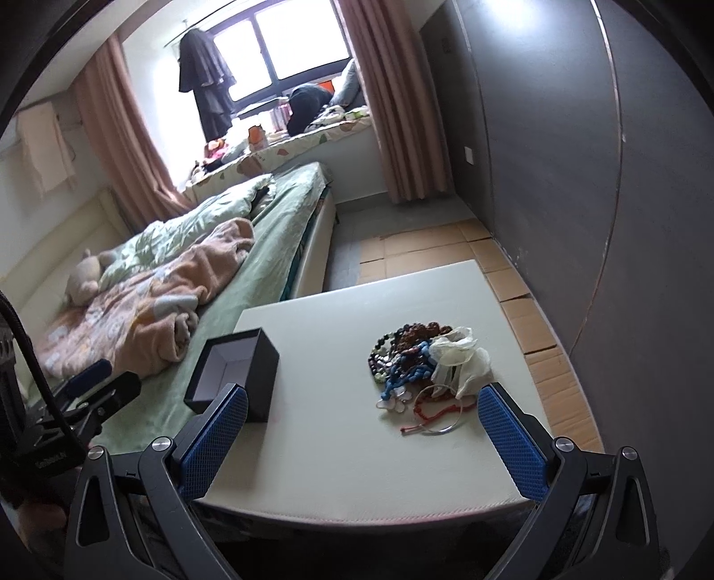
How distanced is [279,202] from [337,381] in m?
0.977

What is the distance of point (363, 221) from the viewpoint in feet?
5.761

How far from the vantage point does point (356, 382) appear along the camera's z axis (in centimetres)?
33.0

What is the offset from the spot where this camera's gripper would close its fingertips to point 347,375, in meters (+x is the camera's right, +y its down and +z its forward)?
(-0.018, 0.050, 0.212)

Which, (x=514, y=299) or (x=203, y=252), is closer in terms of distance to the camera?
(x=203, y=252)

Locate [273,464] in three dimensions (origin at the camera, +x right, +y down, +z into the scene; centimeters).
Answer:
(-9.9, 17.9, 26.6)

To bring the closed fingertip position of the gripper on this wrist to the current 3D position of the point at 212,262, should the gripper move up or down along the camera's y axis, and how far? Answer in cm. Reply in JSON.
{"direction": "up", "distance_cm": 15.1}

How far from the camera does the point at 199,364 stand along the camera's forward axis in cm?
34.2

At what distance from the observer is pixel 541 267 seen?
2.599 ft

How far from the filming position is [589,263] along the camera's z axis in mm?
502

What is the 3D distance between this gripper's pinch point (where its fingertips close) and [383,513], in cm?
17.0

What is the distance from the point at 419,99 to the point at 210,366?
1695 millimetres

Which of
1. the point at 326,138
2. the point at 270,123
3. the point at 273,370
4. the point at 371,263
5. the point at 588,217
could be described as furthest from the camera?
the point at 270,123

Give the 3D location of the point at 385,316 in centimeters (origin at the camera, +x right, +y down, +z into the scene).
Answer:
(3.6, 1.5, 39.9)

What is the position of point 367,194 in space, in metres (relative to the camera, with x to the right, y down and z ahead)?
(0.046, -0.796, 1.841)

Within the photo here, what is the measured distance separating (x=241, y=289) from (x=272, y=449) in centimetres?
41.5

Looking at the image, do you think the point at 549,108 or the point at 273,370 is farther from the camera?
the point at 549,108

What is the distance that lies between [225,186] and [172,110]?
1.148 metres

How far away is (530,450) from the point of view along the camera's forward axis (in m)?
0.062

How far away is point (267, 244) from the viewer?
76.4 centimetres

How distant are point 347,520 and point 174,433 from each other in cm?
30.7

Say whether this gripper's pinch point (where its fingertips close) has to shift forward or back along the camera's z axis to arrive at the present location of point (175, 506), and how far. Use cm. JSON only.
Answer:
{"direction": "back", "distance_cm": 9.0}

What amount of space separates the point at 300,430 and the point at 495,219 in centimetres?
123.0

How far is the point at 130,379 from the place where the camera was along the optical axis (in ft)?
0.419

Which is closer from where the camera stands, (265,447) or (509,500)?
(509,500)

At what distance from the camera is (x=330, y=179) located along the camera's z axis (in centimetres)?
164.0

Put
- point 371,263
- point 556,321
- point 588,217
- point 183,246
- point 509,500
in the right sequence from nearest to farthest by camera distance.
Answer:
point 509,500
point 588,217
point 556,321
point 183,246
point 371,263
